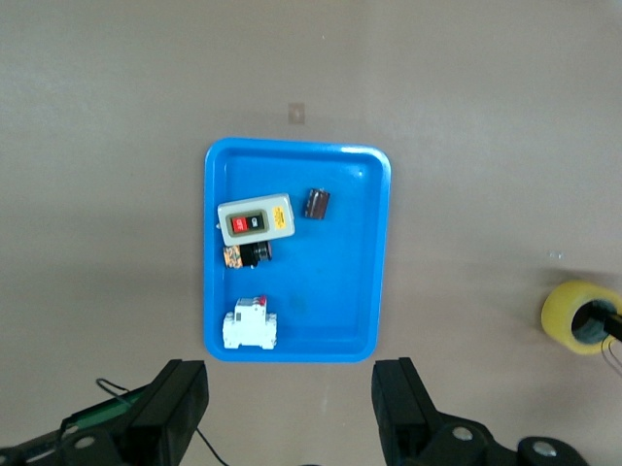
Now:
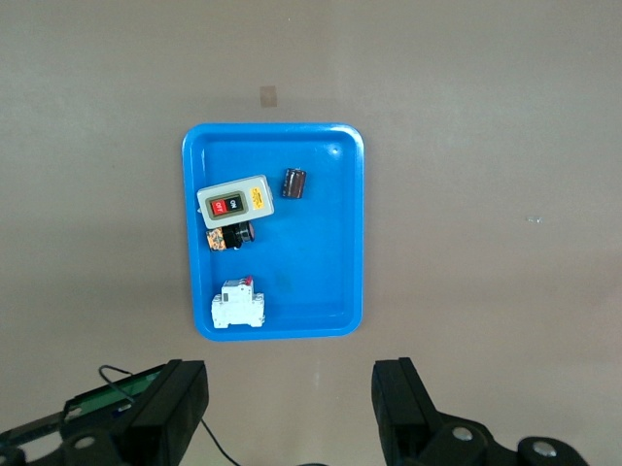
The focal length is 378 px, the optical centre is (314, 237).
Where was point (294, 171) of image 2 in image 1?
[318, 191]
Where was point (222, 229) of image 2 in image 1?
[239, 247]
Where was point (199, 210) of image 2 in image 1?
[218, 225]
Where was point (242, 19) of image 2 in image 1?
[276, 34]
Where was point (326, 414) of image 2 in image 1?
[331, 440]
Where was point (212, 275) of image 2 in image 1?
[225, 292]
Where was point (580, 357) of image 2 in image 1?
[594, 397]
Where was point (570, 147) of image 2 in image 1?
[596, 183]
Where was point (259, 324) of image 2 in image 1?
[271, 347]
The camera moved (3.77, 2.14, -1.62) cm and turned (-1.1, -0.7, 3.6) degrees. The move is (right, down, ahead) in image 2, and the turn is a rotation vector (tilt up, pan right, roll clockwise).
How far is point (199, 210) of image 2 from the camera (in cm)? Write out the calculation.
In image 1: (218, 225)
Lens distortion: small
Corrected for the turn = (218, 225) rotated by (1.1, 0.7, -3.6) degrees = (222, 224)
Disparity in x = 222 - 199 = 23 px
Pixels from centre = 222 - 314 = -92 px
Depth = (focal length * move right - pixels from centre * move ahead) / disparity = (378 * 3.77 - (-92) * (-1.62)) / 23 = (1425.06 - 149.04) / 23 = 1276.02 / 23 = 55.5 cm
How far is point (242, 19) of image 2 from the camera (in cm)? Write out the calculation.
In image 1: (276, 34)
Lens distortion: small
Corrected for the turn = (276, 34) rotated by (1.1, 0.7, -3.6) degrees = (267, 28)
Disparity in x = 267 - 242 = 25 px
Pixels from centre = 267 - 314 = -47 px
Depth = (focal length * move right - pixels from centre * move ahead) / disparity = (378 * 3.77 - (-47) * (-1.62)) / 25 = (1425.06 - 76.14) / 25 = 1348.92 / 25 = 54.0 cm
